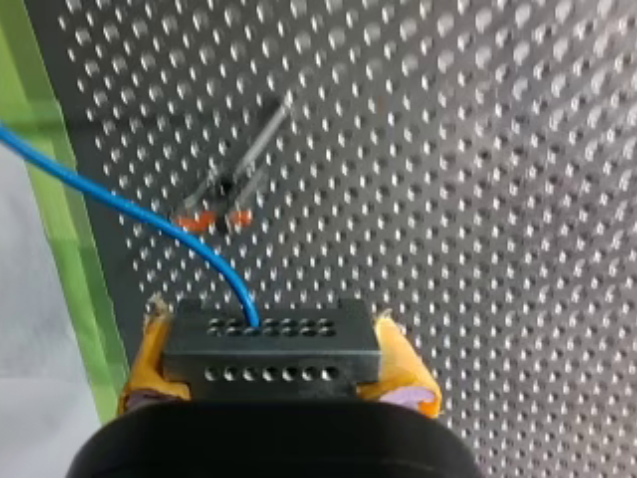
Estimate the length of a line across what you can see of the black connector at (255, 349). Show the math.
Physical size ≈ 4.1 cm
Opposite edges: (164, 349), (379, 349)
Apparent size = 379 - 164 = 215 px
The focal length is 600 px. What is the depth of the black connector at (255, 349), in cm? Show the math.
Depth = focal length · physical size / apparent size = 600 · 4.1 / 215 = 11.4 cm
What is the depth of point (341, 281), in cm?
42.9
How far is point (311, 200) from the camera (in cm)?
40.2
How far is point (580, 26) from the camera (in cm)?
31.7
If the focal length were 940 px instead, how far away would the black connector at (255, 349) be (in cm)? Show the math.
Depth = focal length · physical size / apparent size = 940 · 4.1 / 215 = 17.9 cm
